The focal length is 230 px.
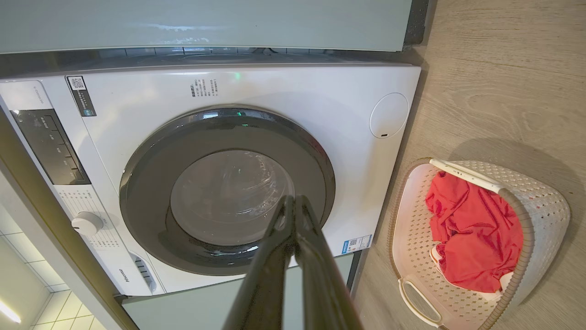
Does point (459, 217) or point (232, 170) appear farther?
point (232, 170)

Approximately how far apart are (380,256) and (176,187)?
707 millimetres

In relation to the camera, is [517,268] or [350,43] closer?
[517,268]

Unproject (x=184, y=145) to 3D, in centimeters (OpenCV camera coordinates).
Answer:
(-20.1, -3.5, 42.6)

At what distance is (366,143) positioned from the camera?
1.893 ft

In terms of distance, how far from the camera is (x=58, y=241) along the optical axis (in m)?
0.468

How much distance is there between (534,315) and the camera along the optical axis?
0.357 meters

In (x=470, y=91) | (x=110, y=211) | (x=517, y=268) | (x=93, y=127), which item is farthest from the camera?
(x=110, y=211)

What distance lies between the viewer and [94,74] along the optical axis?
37.2 cm

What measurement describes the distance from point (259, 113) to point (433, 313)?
1.717 ft

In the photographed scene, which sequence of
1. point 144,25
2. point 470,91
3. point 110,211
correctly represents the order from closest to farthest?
1. point 144,25
2. point 470,91
3. point 110,211

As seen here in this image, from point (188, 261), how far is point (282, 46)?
1.807 feet

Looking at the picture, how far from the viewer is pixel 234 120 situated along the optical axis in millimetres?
417

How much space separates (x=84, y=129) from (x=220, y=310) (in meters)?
0.679

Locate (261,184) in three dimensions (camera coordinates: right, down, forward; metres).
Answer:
(-0.076, 0.052, 0.581)

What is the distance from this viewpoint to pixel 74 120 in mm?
394

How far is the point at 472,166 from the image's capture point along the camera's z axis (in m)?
0.358

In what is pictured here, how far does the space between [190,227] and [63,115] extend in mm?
343

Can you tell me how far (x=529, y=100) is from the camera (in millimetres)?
352

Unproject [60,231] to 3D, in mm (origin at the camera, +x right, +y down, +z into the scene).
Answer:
(-503, 148, 470)

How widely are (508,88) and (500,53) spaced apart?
0.066 metres

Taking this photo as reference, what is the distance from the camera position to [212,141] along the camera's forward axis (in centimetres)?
43.7

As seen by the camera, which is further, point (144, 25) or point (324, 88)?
point (324, 88)
